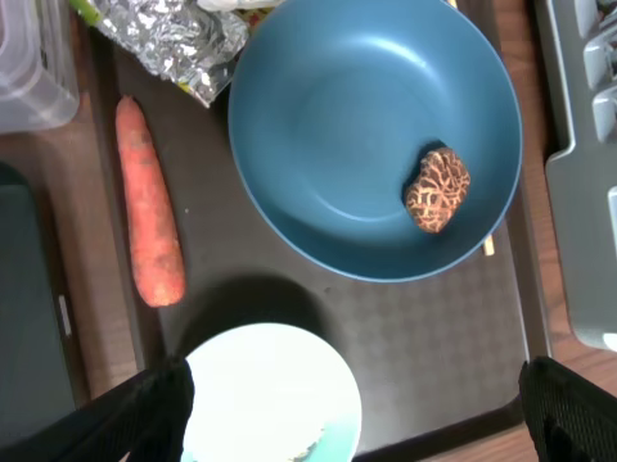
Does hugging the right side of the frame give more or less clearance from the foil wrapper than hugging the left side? more
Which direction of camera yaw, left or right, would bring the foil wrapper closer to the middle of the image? left
